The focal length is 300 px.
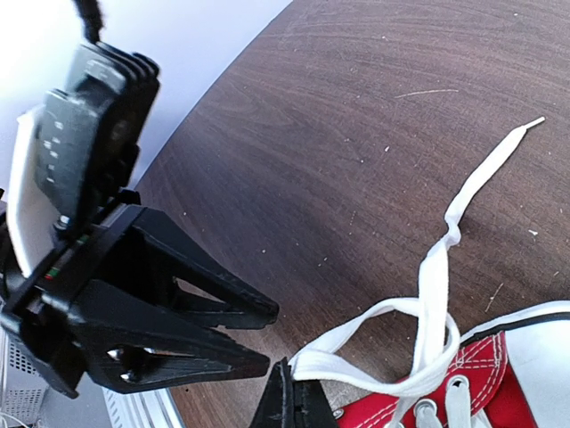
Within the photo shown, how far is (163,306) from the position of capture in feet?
0.473

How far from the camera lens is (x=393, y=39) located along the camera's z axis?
265 mm

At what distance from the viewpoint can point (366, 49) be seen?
0.282 meters

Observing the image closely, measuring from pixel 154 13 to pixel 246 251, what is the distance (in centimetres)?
43.6

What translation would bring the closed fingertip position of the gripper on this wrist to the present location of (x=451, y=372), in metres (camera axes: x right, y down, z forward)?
(0.066, 0.012, 0.009)

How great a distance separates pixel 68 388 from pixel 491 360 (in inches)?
6.85

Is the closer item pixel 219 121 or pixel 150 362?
pixel 150 362

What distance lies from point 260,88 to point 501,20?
0.293m

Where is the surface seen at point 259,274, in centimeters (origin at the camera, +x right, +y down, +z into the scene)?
(-2.4, 4.9, 23.7)

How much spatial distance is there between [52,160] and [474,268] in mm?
196

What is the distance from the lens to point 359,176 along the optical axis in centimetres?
22.1

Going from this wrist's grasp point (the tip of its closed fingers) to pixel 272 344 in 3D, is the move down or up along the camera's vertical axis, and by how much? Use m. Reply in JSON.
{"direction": "down", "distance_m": 0.040}

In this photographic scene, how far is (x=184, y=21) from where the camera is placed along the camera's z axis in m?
0.430

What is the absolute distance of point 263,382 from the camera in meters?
0.192

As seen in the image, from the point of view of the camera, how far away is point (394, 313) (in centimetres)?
16.5

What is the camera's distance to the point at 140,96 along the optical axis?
79 mm

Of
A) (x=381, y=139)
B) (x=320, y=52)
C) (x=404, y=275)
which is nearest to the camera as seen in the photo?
(x=404, y=275)

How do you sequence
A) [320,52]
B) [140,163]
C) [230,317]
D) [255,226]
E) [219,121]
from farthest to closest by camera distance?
1. [140,163]
2. [219,121]
3. [320,52]
4. [255,226]
5. [230,317]

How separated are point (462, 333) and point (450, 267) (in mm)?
40

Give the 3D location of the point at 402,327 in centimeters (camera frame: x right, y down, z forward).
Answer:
(6.5, 6.7, 15.8)

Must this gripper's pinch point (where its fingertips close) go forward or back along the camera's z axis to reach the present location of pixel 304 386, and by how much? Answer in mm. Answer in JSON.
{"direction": "back", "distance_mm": 18}

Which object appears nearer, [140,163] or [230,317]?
[230,317]

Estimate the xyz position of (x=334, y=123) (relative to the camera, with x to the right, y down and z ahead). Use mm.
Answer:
(40, -79, 261)

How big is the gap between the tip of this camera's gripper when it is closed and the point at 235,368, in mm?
31

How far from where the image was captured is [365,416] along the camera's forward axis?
0.355ft

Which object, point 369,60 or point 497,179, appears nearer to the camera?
point 497,179

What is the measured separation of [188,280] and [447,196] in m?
0.159
